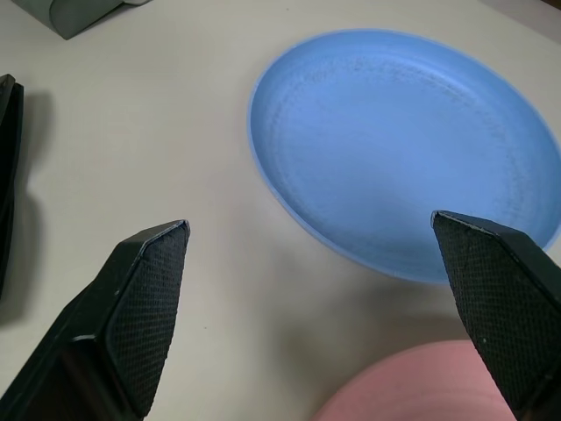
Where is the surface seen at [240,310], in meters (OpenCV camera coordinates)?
(-0.018, 0.050, 0.173)

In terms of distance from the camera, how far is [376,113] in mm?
254

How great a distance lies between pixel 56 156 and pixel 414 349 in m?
0.230

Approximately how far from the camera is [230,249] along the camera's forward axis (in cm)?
18.7

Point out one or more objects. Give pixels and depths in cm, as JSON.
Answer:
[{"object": "blue plate", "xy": [403, 148], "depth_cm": 24.0}]

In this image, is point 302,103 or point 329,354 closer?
point 329,354

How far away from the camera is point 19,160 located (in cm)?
20.7

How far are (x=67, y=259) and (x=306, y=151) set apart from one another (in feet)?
0.499

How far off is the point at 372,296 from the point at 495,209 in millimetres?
107

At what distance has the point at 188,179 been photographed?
0.682ft

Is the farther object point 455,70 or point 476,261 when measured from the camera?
point 455,70

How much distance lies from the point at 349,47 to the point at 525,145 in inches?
5.68

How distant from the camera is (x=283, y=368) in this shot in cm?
16.1

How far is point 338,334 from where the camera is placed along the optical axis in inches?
6.72

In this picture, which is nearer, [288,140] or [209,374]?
[209,374]

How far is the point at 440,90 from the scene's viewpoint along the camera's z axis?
0.269 metres

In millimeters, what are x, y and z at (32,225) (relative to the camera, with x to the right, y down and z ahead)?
(-133, 8, 186)

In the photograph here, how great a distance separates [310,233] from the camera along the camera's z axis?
18.9 cm
